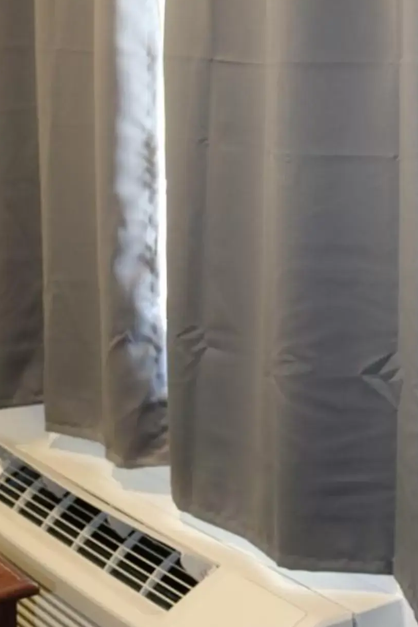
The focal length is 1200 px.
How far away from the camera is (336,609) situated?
1.86 m

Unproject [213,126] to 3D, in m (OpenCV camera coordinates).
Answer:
(0.01, -0.30, 1.93)

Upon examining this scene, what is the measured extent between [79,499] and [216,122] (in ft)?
2.82

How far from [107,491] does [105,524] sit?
7cm

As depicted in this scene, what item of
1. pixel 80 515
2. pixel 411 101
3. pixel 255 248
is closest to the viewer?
pixel 411 101

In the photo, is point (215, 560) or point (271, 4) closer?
point (271, 4)

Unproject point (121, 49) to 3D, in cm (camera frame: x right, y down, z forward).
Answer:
(-15, -46, 211)

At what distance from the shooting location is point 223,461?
2018 millimetres

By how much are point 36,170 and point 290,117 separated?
3.21 ft

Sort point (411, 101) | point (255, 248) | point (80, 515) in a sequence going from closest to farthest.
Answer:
1. point (411, 101)
2. point (255, 248)
3. point (80, 515)

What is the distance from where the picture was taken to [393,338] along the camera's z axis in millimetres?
1712

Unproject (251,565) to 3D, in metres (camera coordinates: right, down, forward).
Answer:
(0.07, 0.42, 2.03)

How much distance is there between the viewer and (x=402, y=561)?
171cm

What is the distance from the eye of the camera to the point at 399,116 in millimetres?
1632

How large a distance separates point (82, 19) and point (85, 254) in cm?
45

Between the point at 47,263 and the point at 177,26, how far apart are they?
0.65 metres

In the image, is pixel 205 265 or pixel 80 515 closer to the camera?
pixel 205 265

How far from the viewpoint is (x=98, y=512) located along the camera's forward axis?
2.34 metres

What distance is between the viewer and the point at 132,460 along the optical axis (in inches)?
87.7

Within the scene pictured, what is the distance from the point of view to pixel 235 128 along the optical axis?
1.90 metres

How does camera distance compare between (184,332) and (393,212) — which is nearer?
(393,212)

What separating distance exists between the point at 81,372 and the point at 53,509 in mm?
279

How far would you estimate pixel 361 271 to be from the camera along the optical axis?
171 cm
